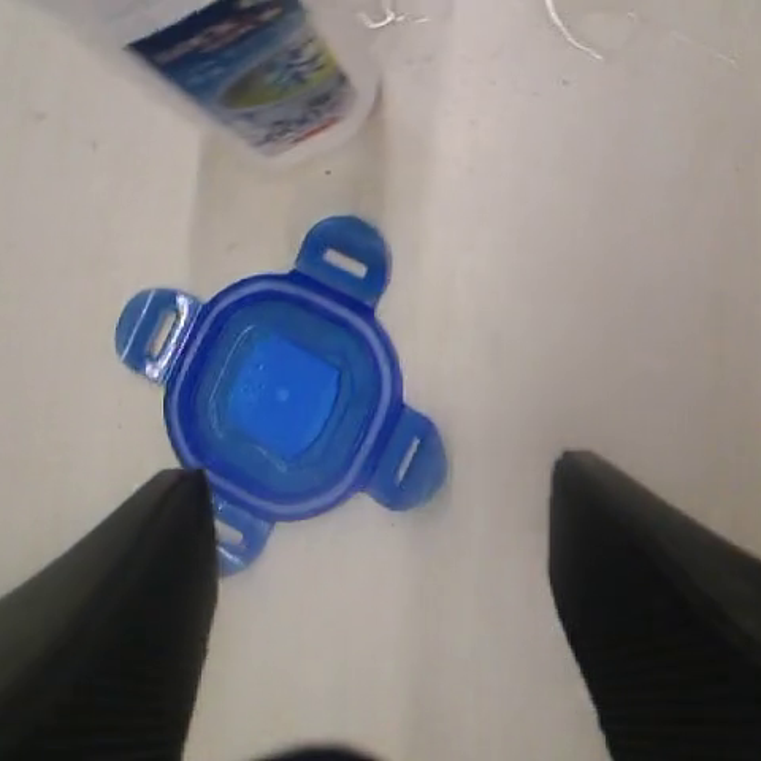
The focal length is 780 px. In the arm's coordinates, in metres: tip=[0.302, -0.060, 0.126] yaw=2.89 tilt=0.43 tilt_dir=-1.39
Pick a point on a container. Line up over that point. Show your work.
Container: pixel (281, 72)
Going straight down, the gripper lands at: (459, 450)
Offset right in the picture ≈ -0.042 m
Offset up in the picture ≈ 0.109 m
Picture right, in the arm's axes = (cos(yaw), sin(yaw)) = (cos(2.89), sin(2.89)) = (-0.969, 0.249)
Picture up, in the arm's axes = (-sin(yaw), cos(yaw)) = (-0.249, -0.969)
Move = offset right · picture right + offset up · picture up = -0.042 · (-0.969, 0.249) + 0.109 · (-0.249, -0.969) = (0.014, -0.116) m
Goal = tip + move = (0.302, -0.060) + (0.014, -0.116) = (0.316, -0.176) m
Length of the move = √(0.014² + (-0.116)²) = 0.117 m
Lined up before moving (within 0.02 m)? 0.117 ≥ 0.02, so no
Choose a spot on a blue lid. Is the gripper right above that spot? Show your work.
Blue lid: pixel (281, 376)
Going straight down, the gripper lands at: (459, 450)
Offset right in the picture ≈ -0.063 m
Offset up in the picture ≈ 0.026 m
Picture right, in the arm's axes = (cos(yaw), sin(yaw)) = (cos(2.89), sin(2.89)) = (-0.969, 0.249)
Picture up, in the arm's axes = (-sin(yaw), cos(yaw)) = (-0.249, -0.969)
Move = offset right · picture right + offset up · picture up = -0.063 · (-0.969, 0.249) + 0.026 · (-0.249, -0.969) = (0.055, -0.041) m
Goal = tip + move = (0.302, -0.060) + (0.055, -0.041) = (0.357, -0.101) m
Length of the move = √(0.055² + (-0.041)²) = 0.069 m
Lined up (within 0.02 m)? 0.069 ≥ 0.02, so no
